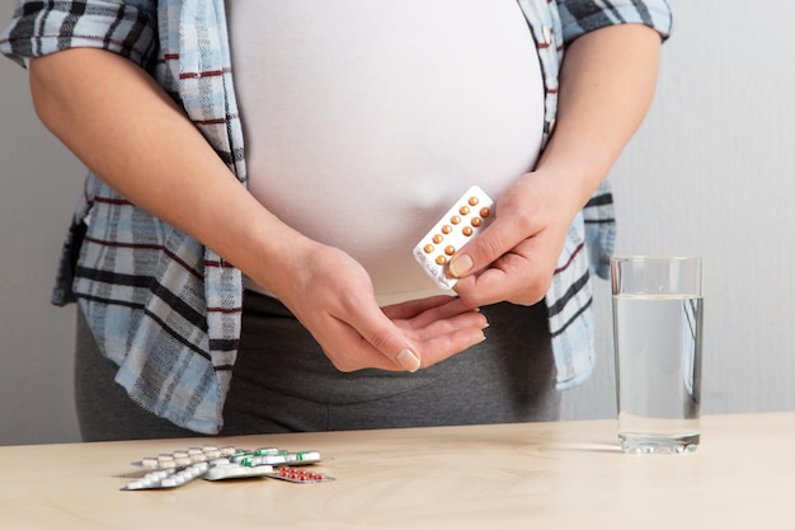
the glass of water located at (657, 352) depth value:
1061 mm
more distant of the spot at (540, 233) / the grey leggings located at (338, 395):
the grey leggings located at (338, 395)
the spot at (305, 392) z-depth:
1337 mm
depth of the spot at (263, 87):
1232 mm
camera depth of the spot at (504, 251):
1121 mm
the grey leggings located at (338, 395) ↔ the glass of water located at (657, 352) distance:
362 mm
